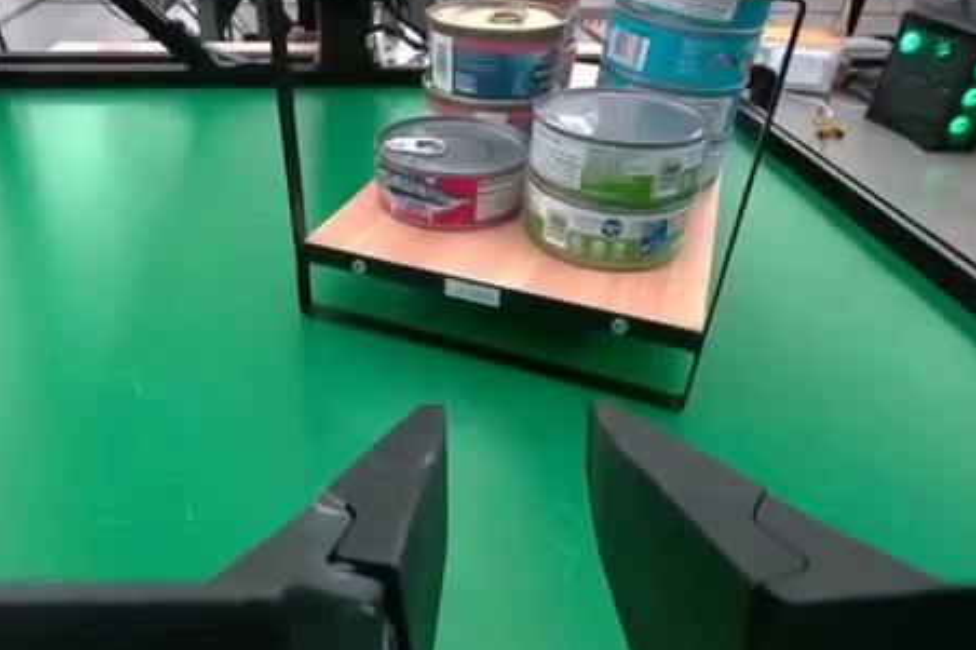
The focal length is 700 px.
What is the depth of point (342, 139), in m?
0.592
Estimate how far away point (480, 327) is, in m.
0.373
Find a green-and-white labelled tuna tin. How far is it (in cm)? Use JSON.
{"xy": [618, 145], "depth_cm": 31.0}
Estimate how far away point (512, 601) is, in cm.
23.8
